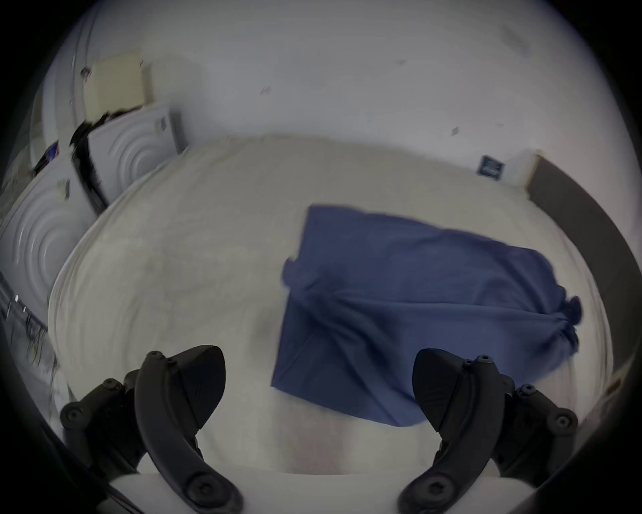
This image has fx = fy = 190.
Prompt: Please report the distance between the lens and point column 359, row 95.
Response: approx. 0.662 m

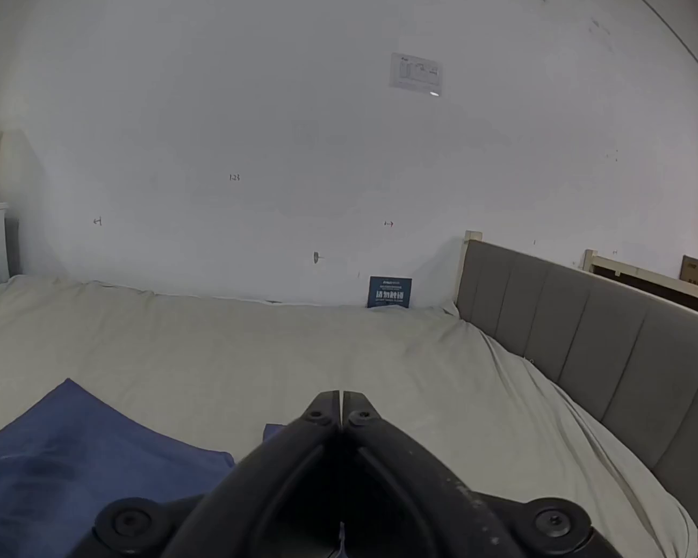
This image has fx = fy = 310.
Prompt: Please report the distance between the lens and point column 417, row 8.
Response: approx. 0.939 m

